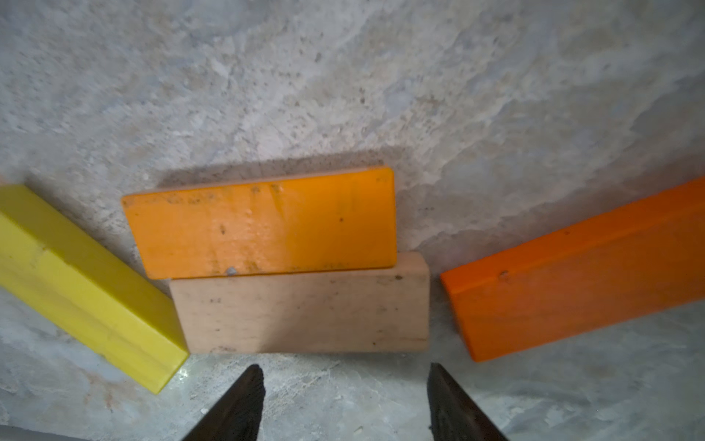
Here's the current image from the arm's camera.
### How much should the hand move in the plane at right angles to the fingers to point right at the tan block located at (336, 311)?
The move is 0.2 centimeters left and 2.8 centimeters up.

### How much should the hand move in the plane at right angles to the fingers to point right at the yellow block located at (60, 271)?
The move is 10.4 centimeters left and 3.6 centimeters up.

### How much should the hand move in the plane at right angles to the fingers to point right at the orange block located at (618, 267)?
The move is 8.3 centimeters right and 4.6 centimeters up.

### how far in front of the tool tip is the yellow block located at (60, 271), along the approach
1.2 centimeters from the fingertips.

